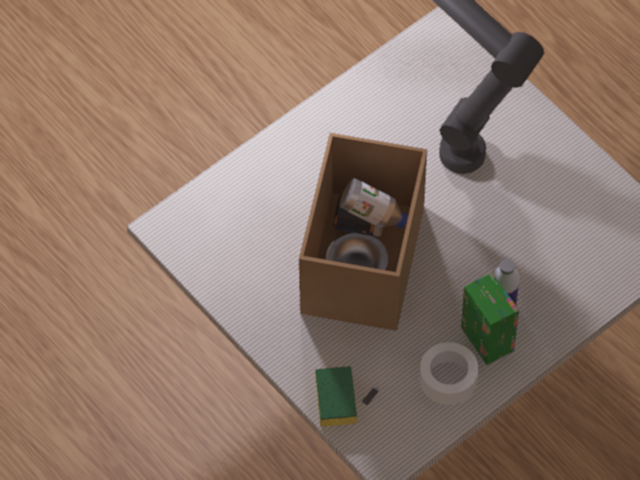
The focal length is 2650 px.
**Question:** How far is the point at column 436, row 53 away from the box located at column 489, row 318? Give it in m. No need to be exact. Digits only.
**Answer:** 0.8

**Question:** How far is the sponge located at column 335, row 396 away from the point at column 356, row 147? Give it in m. No need to be exact. Digits only.
**Answer:** 0.5

**Question:** How far is the point at column 334, row 300 away from the point at column 368, row 210? Give it in m. No need to be exact. Digits only.
**Answer:** 0.2

**Question:** How far is the bottle located at column 372, row 205 away from the point at column 324, row 358? Give it in m. No need to be exact. Digits only.
**Answer:** 0.3

**Question:** How far is the point at column 438, row 53 away from the point at column 401, row 186? Give it in m. No need to be exact. Digits only.
**Answer:** 0.4

